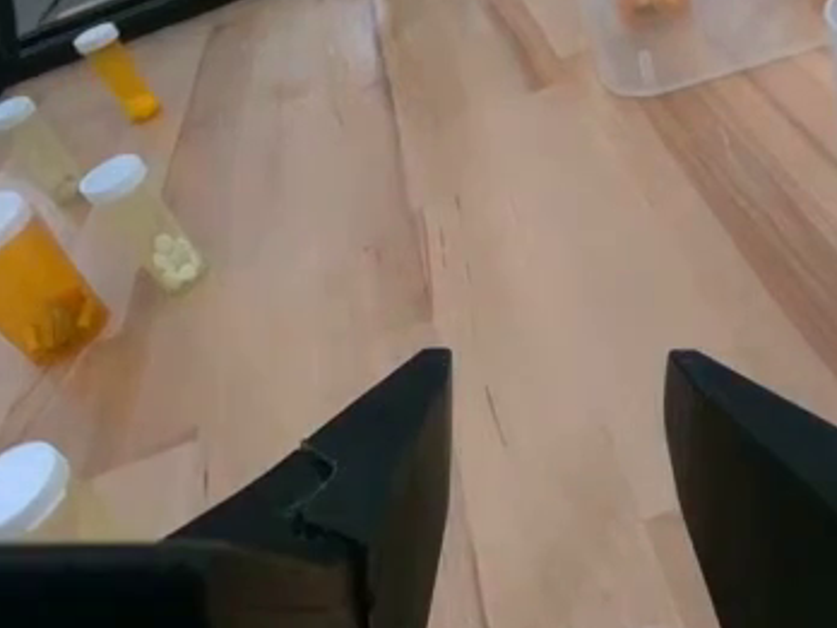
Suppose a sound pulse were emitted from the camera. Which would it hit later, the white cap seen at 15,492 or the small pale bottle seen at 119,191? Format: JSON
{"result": "the small pale bottle"}
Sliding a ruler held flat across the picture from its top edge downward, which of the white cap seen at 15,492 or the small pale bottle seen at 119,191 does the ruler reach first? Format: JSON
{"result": "the small pale bottle"}
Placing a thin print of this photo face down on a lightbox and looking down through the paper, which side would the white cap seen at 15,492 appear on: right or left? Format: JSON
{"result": "right"}
